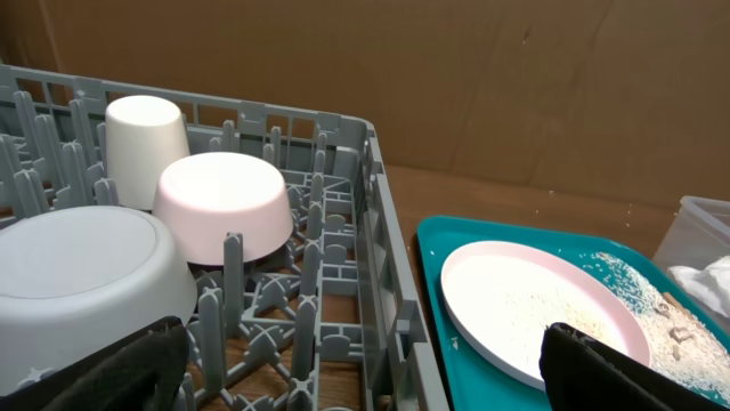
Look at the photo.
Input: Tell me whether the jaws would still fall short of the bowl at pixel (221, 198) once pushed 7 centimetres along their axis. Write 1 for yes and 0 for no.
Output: 1
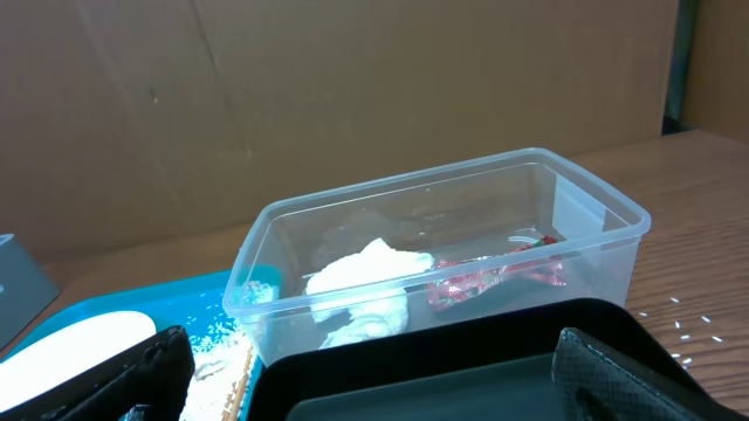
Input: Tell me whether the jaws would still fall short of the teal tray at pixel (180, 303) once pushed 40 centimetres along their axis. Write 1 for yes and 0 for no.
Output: 0
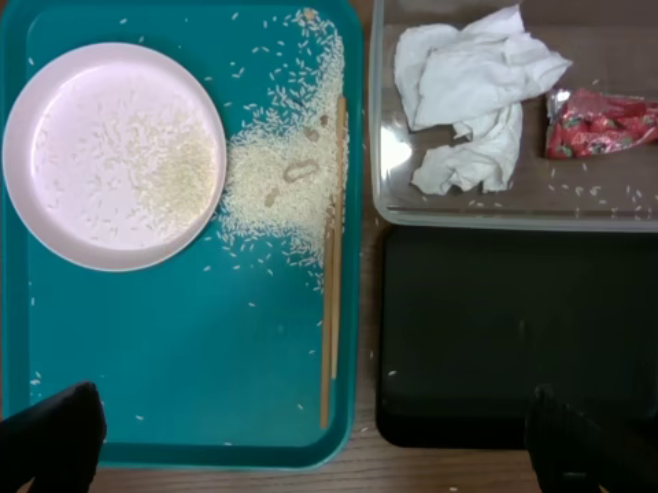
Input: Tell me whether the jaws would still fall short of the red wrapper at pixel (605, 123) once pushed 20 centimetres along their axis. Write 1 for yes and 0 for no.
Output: 1
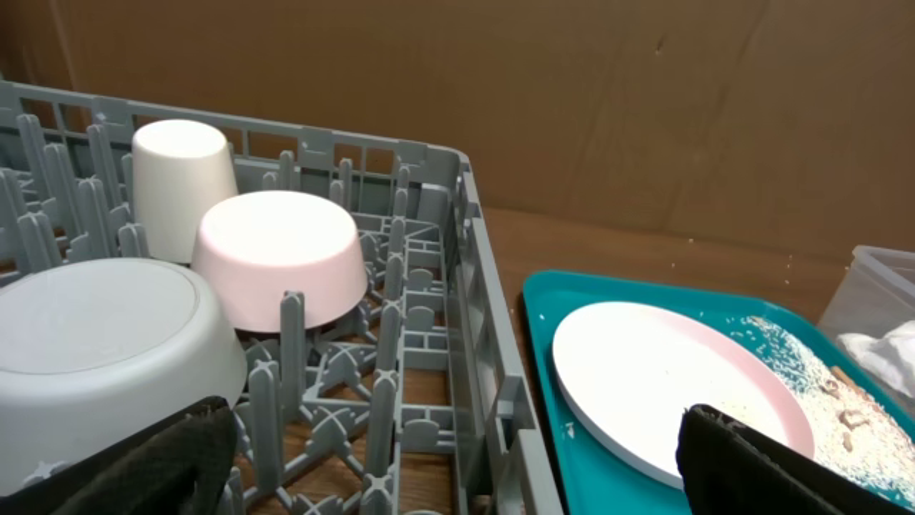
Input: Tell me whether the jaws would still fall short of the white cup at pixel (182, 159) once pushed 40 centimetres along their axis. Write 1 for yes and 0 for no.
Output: 0
